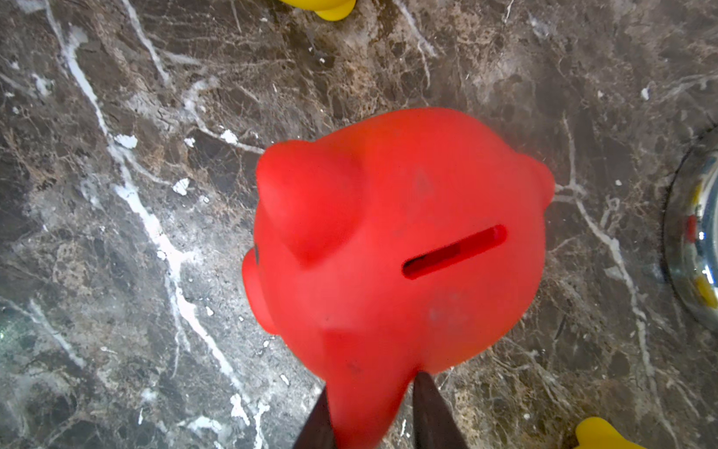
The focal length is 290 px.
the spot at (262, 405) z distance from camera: 186 millimeters
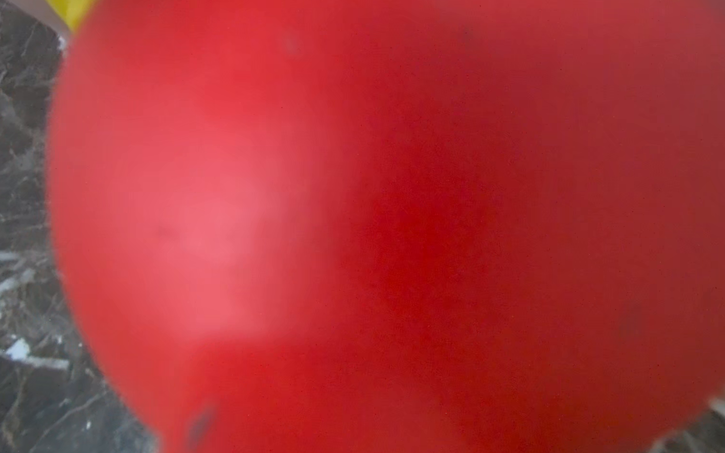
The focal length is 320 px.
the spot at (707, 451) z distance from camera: 81 millimeters
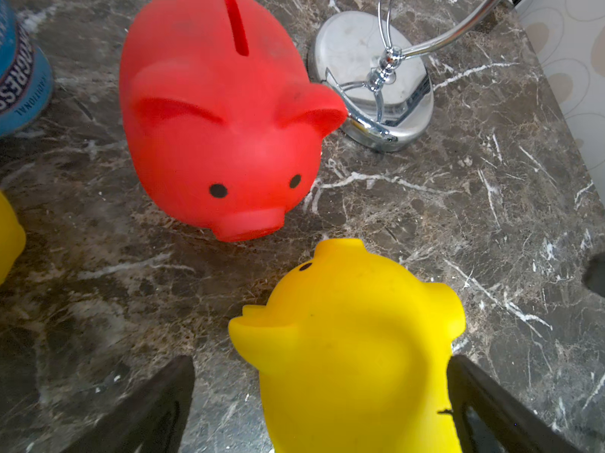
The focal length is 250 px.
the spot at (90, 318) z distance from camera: 152 millimeters
